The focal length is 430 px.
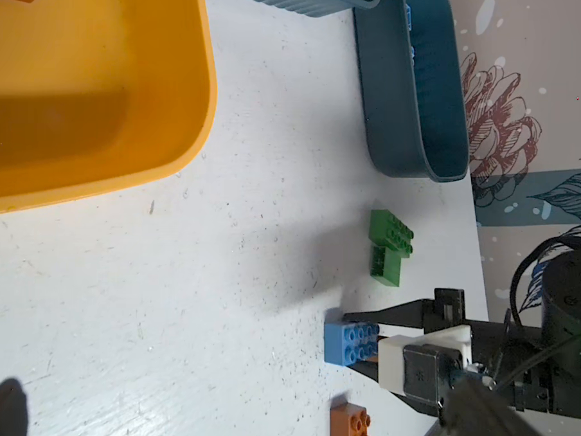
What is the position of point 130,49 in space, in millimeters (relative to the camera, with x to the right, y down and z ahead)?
(-99, -97, 247)

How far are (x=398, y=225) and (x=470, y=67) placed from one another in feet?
1.576

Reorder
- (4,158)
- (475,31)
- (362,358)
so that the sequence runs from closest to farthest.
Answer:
1. (4,158)
2. (362,358)
3. (475,31)

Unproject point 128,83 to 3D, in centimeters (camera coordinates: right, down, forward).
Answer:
(-10.0, -7.8, 24.9)

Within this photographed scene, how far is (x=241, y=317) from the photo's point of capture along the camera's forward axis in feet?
1.099

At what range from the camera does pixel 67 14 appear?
0.720 ft

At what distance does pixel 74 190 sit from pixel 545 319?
1.021 ft

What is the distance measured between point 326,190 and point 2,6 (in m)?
0.310

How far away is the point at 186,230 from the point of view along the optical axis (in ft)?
0.961

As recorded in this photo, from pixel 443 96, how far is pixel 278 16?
29.7cm

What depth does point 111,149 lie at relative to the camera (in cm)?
23.8

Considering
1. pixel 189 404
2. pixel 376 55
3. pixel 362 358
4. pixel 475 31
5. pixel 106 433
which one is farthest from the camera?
pixel 475 31

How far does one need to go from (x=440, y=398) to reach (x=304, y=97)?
0.249 metres

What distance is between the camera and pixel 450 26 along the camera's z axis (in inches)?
22.67

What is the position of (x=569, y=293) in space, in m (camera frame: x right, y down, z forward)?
(0.174, 0.041, 0.310)

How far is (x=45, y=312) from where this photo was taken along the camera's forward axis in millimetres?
218

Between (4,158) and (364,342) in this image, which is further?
(364,342)

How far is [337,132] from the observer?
1.486 ft

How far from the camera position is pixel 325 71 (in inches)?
17.37

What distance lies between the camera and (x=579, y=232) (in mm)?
776

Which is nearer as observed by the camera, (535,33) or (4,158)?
(4,158)

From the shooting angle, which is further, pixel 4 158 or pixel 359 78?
pixel 359 78

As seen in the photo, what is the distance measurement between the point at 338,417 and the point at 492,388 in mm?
129
